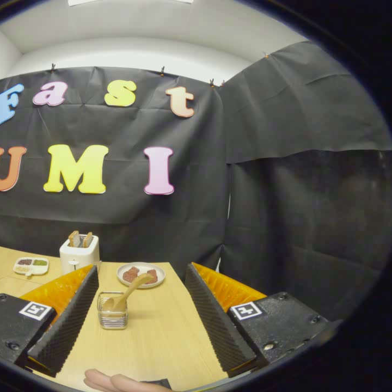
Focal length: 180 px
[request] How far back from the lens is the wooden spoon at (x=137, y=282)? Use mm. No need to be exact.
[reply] Roughly 356 mm
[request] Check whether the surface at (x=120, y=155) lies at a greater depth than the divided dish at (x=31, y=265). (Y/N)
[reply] Y
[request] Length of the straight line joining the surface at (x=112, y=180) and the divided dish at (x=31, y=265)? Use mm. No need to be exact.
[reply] Roughly 650 mm
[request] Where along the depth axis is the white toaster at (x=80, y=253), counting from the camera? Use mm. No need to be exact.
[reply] Roughly 463 mm
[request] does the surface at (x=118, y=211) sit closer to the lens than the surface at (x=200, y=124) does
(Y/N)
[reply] Y
